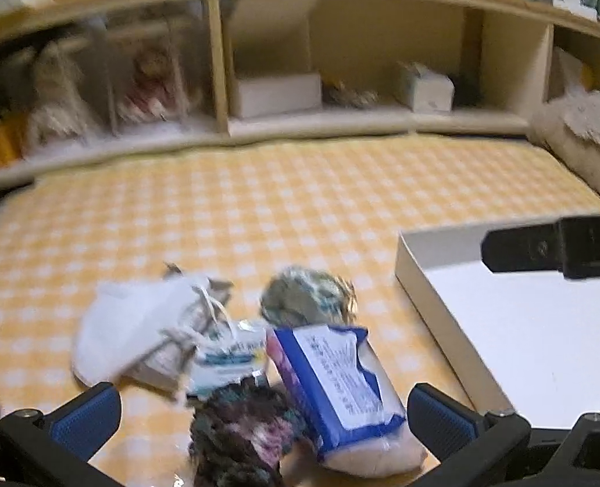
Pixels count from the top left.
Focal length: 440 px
How far is the yellow-and-white checked bedsheet near column 265, row 210 to the shallow white cardboard box near column 550, row 327 in cm? Number only. -> 37.8
How far is the spot at pixel column 322, row 323 to the crinkly blue-and-white plastic packet near column 341, row 385 in cm? Number only. -> 9.7
How far is the drawstring near column 126, row 327 to the round greenish fabric ball near column 306, row 295 in cm? Number only. -> 16.4
How far is the spot at pixel column 186, row 198 to the spot at pixel column 434, row 263 in cm? Number only. -> 34.1
How far is the spot at pixel column 280, row 260 to the spot at pixel column 263, row 80 in cm? Number only. -> 45.1
How far is the spot at pixel column 596, row 186 to the spot at pixel column 11, row 90 in cm? Number only. -> 111.4
What is the depth value of the crinkly blue-and-white plastic packet near column 341, row 385 in cm? Number only. -> 27.6
I need to know: is the shallow white cardboard box near column 550, row 327 over 60 cm from the camera? (Y/N) -> N
